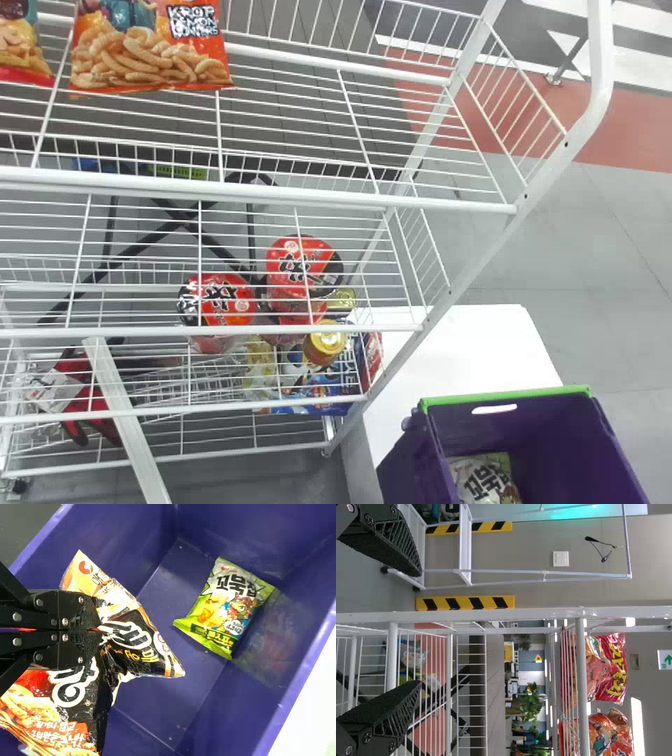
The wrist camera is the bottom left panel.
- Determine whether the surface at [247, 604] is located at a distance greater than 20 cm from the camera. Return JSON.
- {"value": true}
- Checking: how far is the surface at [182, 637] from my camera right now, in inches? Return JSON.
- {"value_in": 15}
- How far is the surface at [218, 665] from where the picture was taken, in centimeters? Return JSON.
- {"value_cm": 38}
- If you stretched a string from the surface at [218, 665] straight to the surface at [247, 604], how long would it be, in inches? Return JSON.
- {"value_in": 5}
